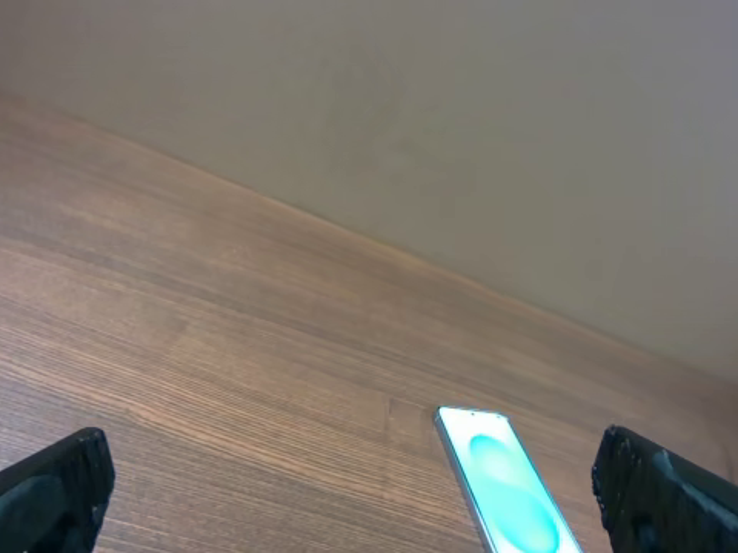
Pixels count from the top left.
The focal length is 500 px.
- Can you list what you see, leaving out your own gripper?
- A flat device with a lit screen, a wood-grain surface, a plain wall
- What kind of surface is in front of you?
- A brown wood-grain surface
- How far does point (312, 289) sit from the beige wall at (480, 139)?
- Around 265 mm
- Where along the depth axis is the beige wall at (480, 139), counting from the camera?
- Around 571 mm
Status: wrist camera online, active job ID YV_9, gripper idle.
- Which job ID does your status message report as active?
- YV_9
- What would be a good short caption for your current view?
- Glowing screen between two dark gripper fingers
